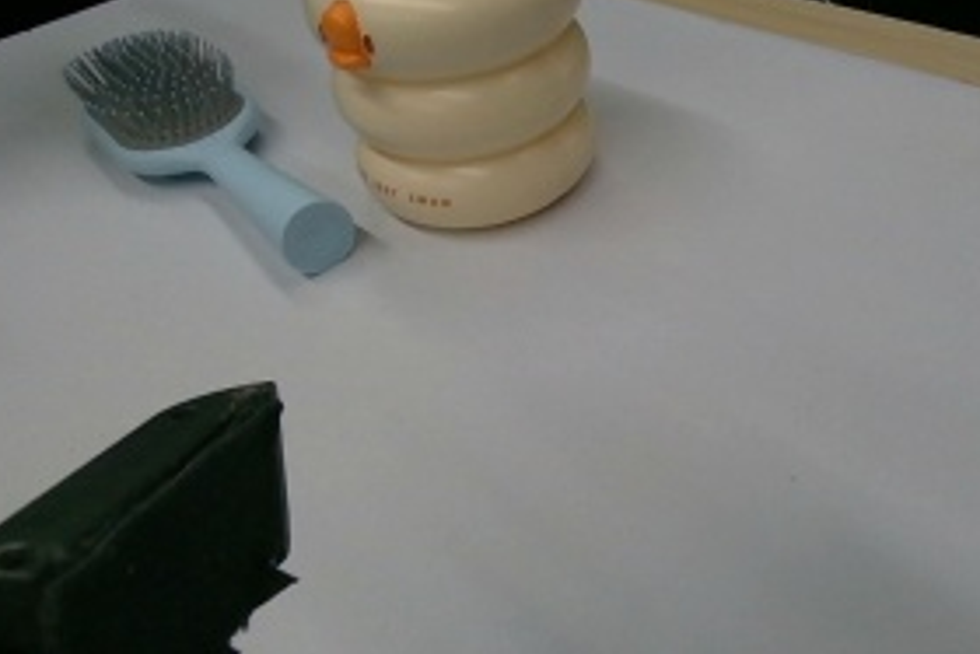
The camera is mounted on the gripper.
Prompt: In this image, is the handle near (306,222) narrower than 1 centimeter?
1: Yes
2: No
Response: 2

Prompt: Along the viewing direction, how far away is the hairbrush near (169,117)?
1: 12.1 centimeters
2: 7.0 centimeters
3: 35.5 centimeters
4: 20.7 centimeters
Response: 3

